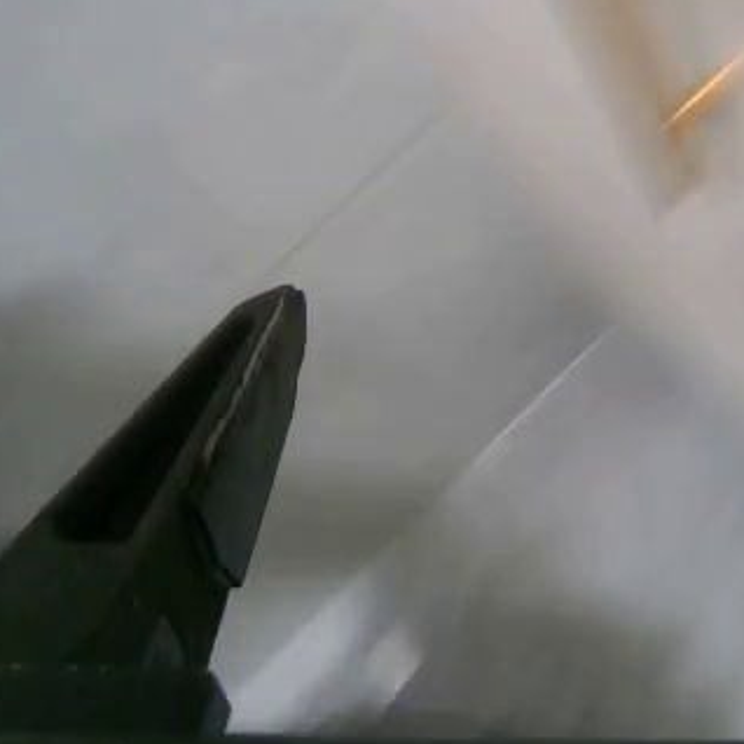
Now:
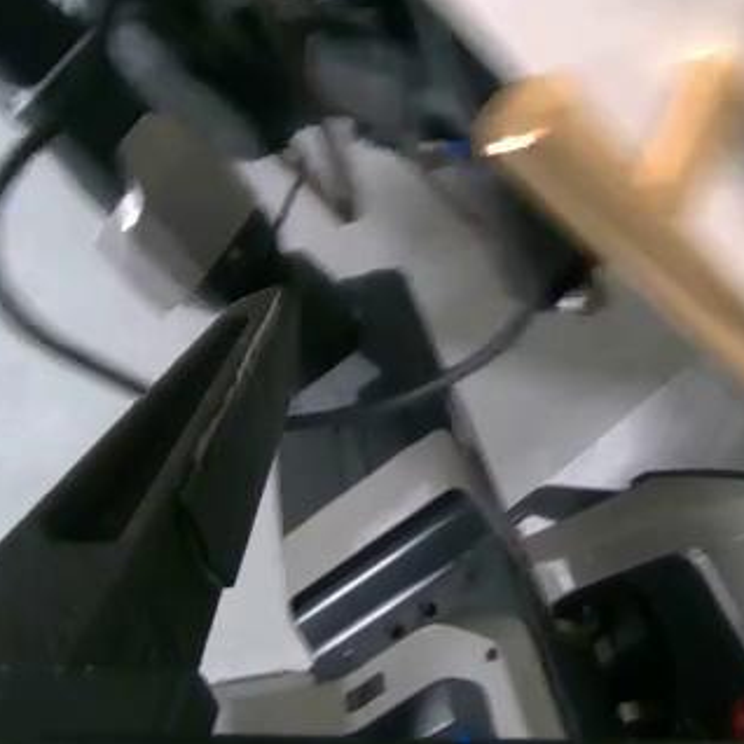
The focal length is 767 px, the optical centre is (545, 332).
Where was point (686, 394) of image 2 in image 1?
[371, 578]
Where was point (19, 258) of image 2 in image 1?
out of view
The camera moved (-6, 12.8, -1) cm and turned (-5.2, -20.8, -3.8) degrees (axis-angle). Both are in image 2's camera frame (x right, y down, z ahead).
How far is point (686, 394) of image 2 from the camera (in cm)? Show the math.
In image 1: (371, 578)
Lens distortion: small
With the camera's turn undone = (371, 578) rotated by (5.2, 20.8, 3.8) degrees = (641, 497)
Parallax in y = 497 − 394 = 103 px
Pixels from centre = 497 − 332 = 165 px
Depth = (focal length × move down − pixels from centre × move ahead) / parallax = (767 × 12.8 − 165 × (-1)) / 103 = (9817.6 − (-165)) / 103 = 9982.6 / 103 = 96.9 cm
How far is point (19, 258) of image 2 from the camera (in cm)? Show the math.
In image 1: out of view, so can't triangulate
Estimated depth ≈ 66.7 cm
